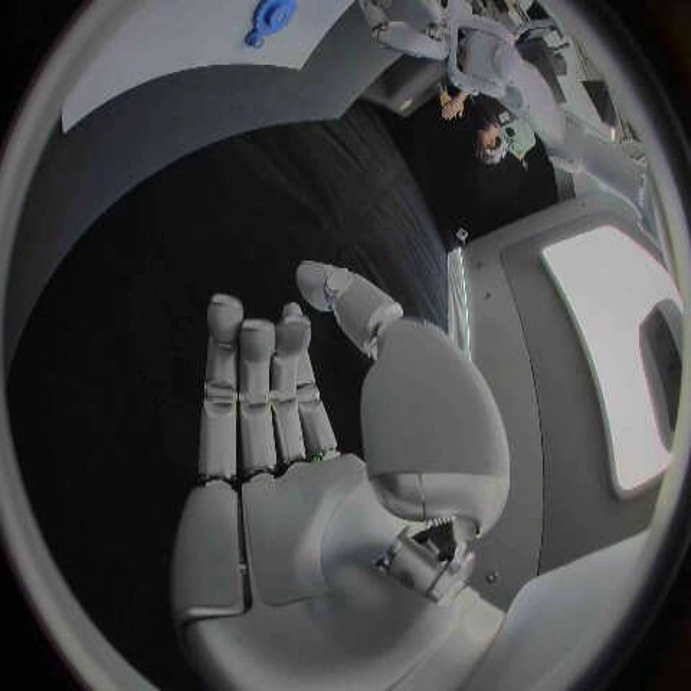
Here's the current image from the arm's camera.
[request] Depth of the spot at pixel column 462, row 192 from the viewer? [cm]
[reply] 229.8 cm
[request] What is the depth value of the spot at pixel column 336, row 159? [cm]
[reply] 103.9 cm
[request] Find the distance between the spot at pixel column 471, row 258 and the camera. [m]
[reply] 2.603 m
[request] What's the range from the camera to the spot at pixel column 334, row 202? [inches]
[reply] 38.5 in
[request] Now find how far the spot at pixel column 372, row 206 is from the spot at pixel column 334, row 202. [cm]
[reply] 43.6 cm
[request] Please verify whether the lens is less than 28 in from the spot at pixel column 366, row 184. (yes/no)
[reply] No
